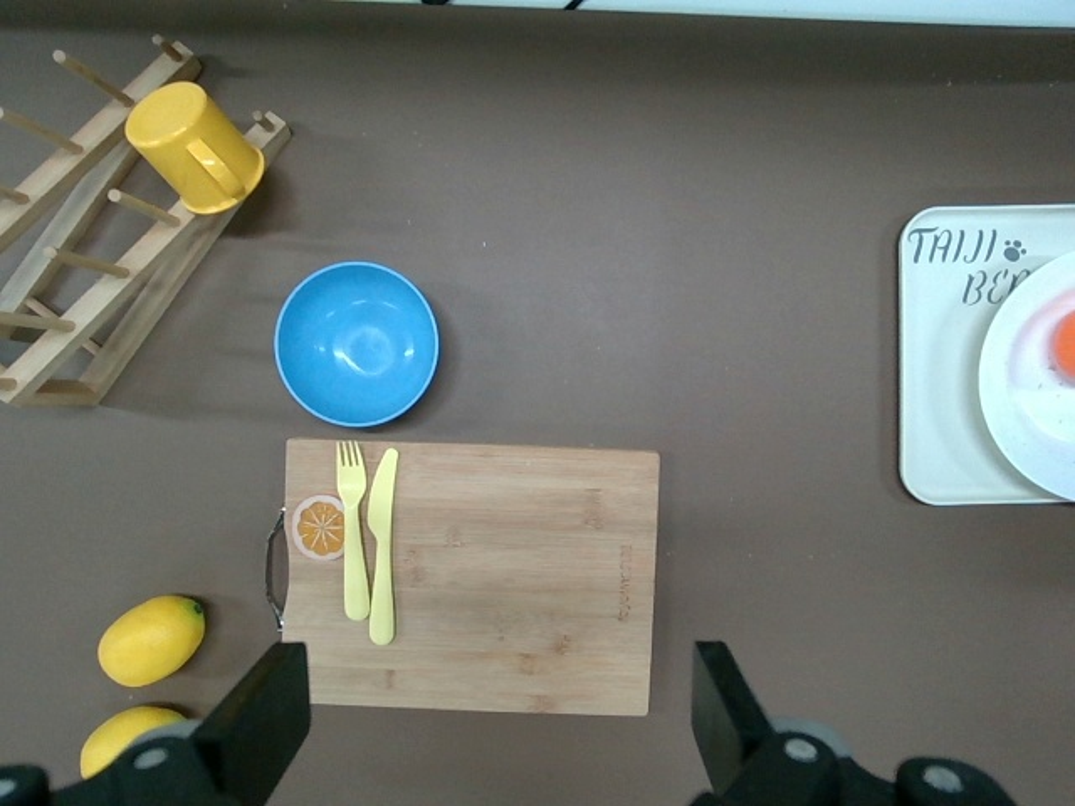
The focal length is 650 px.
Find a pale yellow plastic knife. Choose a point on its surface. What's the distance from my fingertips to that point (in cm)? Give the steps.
Where the fingertips would meet: at (502, 656), depth: about 16.4 cm
Pale yellow plastic knife: at (382, 494), depth: about 57.4 cm
Forward = object depth - fingertip depth = 57.4 - 16.4 = 41.0 cm
Right of the fingertips: about -13.1 cm
Down from the fingertips: about 1.2 cm
Total distance = sqrt(forward^2 + right^2 + down^2) = sqrt(41.0^2 + (-13.1)^2 + 1.2^2) = 43.1 cm
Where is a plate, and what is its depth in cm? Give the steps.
Position in the image: (1028, 398)
Opposite edges: (1027, 279), (1027, 477)
Apparent size = 477 - 279 = 198 px
Real size: about 17.8 cm
Depth = focal length * real size / apparent size = 650 * 17.8 / 198 = 58.4 cm
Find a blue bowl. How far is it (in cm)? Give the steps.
Position in the image: (356, 326)
Opposite edges: (356, 262), (356, 425)
Apparent size = 425 - 262 = 163 px
Real size: about 13.5 cm
Depth = focal length * real size / apparent size = 650 * 13.5 / 163 = 53.8 cm
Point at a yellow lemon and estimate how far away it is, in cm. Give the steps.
Position in the image: (158, 633)
Opposite edges: (136, 606), (170, 674)
Apparent size = sqrt((170 - 136)^2 + (674 - 606)^2) = 76 px
Real size: about 6.5 cm
Depth = focal length * real size / apparent size = 650 * 6.5 / 76 = 55.6 cm
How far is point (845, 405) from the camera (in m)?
0.59
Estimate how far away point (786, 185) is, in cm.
58.3
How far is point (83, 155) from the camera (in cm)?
53.4
